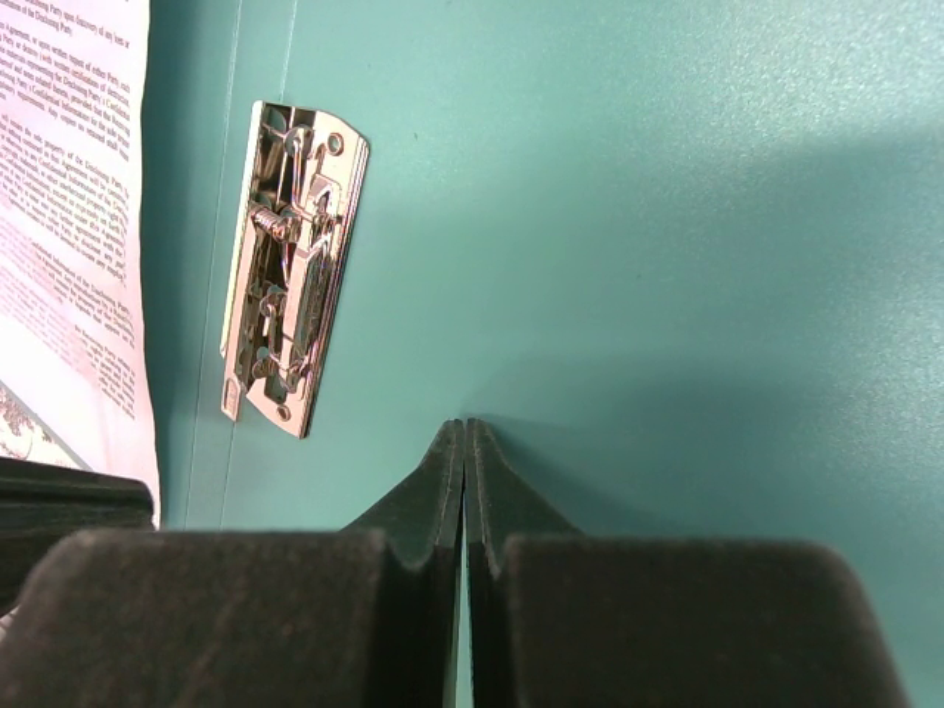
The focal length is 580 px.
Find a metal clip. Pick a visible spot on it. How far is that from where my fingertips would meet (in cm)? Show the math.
Where the fingertips would meet: pixel (467, 435), depth ≈ 14.9 cm
Metal clip: pixel (306, 158), depth ≈ 15.5 cm
Forward = object depth − fingertip depth = 15.5 − 14.9 = 0.6 cm
Right of the fingertips ≈ -4.3 cm
Down from the fingertips ≈ -7.3 cm
Straight-line distance = √(forward² + right² + down²) = √(0.6² + (-4.3)² + (-7.3)²) = 8.5 cm
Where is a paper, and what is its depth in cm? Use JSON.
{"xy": [74, 55], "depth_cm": 19.9}
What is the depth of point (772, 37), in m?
0.097
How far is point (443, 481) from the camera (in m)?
0.100
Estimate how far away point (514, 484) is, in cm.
9.9
